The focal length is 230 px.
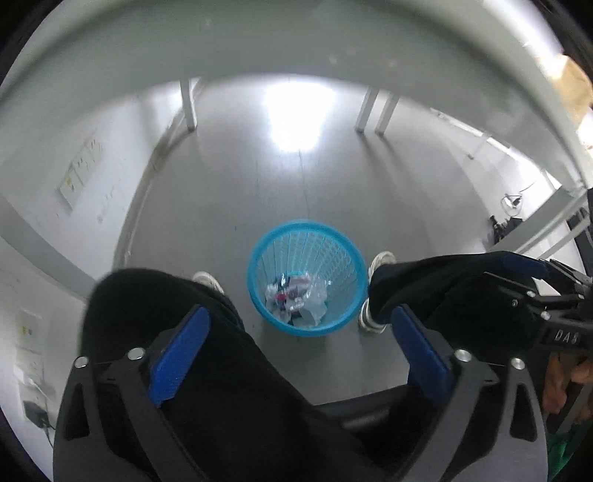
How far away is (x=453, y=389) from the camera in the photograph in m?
0.05

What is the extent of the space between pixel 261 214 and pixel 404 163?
2.919 ft

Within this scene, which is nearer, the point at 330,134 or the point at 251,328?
the point at 251,328

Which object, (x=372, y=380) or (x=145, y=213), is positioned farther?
(x=145, y=213)

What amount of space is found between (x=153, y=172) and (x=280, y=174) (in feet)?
2.02

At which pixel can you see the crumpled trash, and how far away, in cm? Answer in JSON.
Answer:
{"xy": [297, 297], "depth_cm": 62.5}

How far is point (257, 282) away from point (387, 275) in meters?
0.32

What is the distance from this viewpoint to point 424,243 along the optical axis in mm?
892

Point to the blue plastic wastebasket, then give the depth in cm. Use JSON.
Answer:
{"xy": [256, 274], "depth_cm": 49.9}

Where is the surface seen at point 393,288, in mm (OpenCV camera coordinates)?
(227, 103, 513)

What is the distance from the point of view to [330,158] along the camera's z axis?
1072 mm

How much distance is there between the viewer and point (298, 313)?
0.64m

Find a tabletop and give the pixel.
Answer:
[297,48]

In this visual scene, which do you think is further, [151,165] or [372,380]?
[151,165]

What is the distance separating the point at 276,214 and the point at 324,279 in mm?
335

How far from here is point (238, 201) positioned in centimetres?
86.9

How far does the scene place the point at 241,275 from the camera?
2.370 ft

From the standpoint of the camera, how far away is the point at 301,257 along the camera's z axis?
26.01 inches

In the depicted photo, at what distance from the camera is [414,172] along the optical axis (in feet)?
3.74

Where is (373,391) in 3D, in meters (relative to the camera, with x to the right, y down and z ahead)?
(0.230, 0.456, 0.579)
